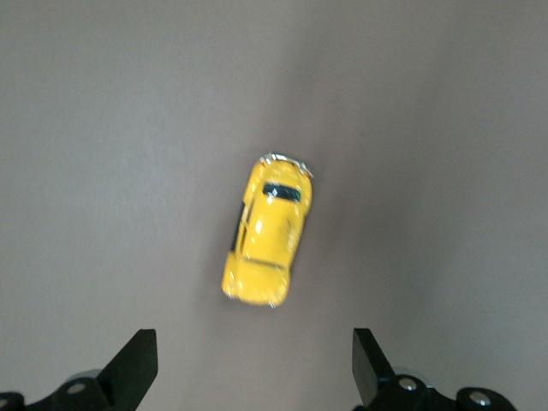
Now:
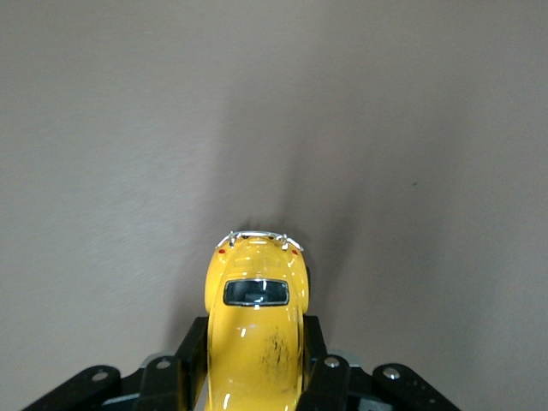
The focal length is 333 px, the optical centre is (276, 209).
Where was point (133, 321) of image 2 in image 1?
[148, 211]
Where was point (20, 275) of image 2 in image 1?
[70, 171]
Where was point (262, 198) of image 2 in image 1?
[246, 132]
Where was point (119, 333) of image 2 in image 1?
[138, 219]
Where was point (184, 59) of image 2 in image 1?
[196, 21]
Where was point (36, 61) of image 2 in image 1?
[85, 12]
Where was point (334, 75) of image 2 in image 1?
[308, 44]
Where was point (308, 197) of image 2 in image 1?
[280, 135]
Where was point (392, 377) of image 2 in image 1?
on the gripper
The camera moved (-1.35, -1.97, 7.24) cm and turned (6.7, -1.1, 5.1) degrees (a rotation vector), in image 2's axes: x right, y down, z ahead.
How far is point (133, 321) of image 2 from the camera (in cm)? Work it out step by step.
Match in image 1: (148, 211)
Lens distortion: small
Corrected for the turn = (148, 211) rotated by (-6.7, 1.1, -5.1) degrees = (157, 261)
Shift in y = 261 - 321 = -60 px
Pixels from centre = 261 - 209 = 52 px
Depth = (focal length · move down - pixels from centre · move ahead) / shift = (333 · (-1.97) - 52 · 7.24) / (-60) = (-656.01 - 376.48) / (-60) = -1032.49 / (-60) = 17.2 cm
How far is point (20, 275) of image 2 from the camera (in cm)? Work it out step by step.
Match in image 1: (70, 171)
Lens distortion: small
Corrected for the turn = (70, 171) rotated by (-6.7, 1.1, -5.1) degrees = (79, 228)
Shift in x = 79 - 20 = 59 px
Pixels from centre = 79 - 276 = -197 px
Depth = (focal length · move right - pixels from centre · move ahead) / shift = (333 · (-1.35) - (-197) · 7.24) / 59 = (-449.55 - (-1426.28)) / 59 = 976.73 / 59 = 16.6 cm
